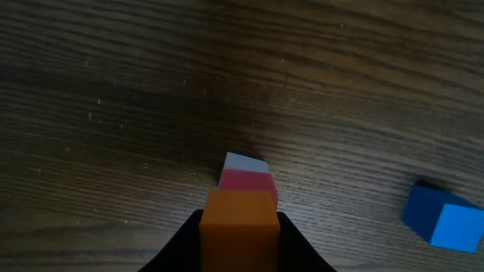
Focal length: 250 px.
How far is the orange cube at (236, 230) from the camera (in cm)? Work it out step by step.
Real size ≈ 2.6 cm
Opposite edges: (200, 230), (279, 230)
Size in pixels = 279 - 200 = 79 px
Depth = focal length · real size / size in pixels = 250 · 2.6 / 79 = 8.2 cm
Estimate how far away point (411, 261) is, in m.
0.168
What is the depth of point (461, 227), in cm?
13.5
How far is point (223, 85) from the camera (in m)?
0.148
